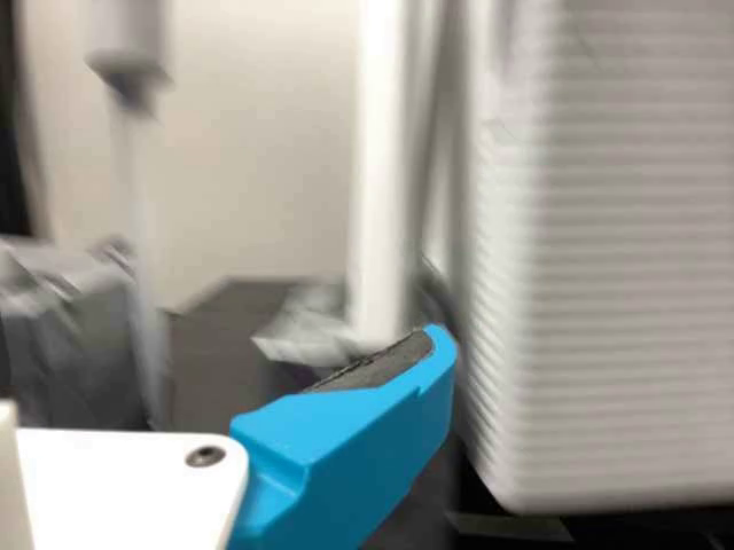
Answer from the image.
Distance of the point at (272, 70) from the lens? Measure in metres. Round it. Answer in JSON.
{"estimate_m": 0.75}
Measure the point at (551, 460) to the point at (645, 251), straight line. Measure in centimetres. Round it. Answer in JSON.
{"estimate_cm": 9}
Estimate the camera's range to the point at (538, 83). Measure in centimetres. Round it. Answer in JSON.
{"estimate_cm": 18}
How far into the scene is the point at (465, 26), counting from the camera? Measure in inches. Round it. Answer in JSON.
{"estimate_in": 10}
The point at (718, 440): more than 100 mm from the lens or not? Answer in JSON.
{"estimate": true}
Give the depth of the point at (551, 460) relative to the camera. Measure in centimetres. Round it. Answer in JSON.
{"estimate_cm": 21}
